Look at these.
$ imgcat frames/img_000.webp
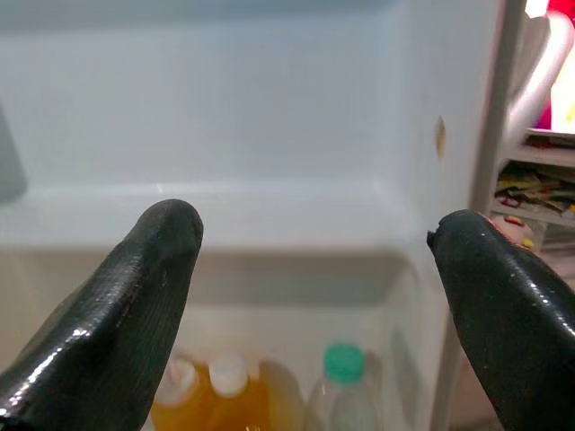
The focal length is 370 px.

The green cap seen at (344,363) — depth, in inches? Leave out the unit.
10.0
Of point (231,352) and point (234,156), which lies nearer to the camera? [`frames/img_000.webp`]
point (234,156)
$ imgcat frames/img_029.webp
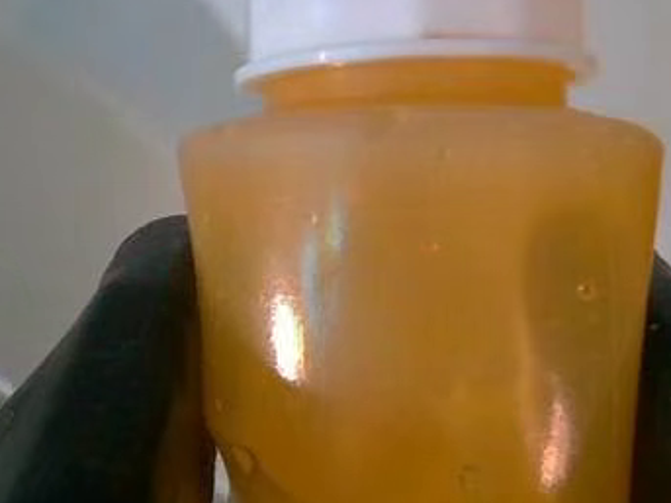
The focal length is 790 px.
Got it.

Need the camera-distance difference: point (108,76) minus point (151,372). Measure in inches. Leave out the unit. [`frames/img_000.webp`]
5.8
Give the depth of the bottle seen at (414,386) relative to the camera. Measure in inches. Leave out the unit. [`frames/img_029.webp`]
2.6
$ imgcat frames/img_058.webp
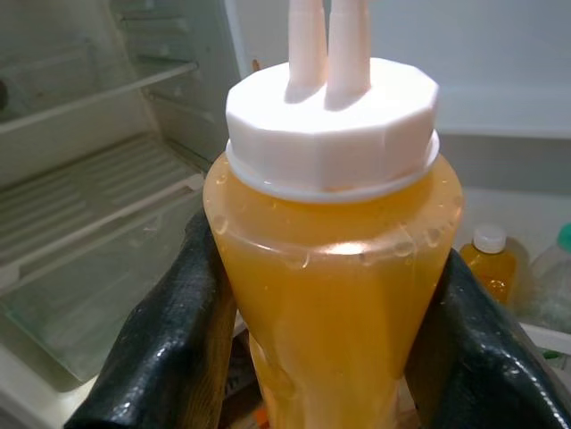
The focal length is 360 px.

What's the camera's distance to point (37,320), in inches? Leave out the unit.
19.1
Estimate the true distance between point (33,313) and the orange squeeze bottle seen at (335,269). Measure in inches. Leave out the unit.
22.2
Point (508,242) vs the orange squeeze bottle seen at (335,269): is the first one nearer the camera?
No.
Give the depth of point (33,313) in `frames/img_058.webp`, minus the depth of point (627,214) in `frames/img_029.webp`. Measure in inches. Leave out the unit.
16.2
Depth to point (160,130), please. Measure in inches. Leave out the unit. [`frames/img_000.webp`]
8.9
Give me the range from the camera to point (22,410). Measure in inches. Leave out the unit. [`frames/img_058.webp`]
17.8
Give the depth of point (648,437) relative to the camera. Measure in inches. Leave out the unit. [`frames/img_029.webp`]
2.7
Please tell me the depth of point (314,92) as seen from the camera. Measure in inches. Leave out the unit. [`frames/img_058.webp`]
2.5
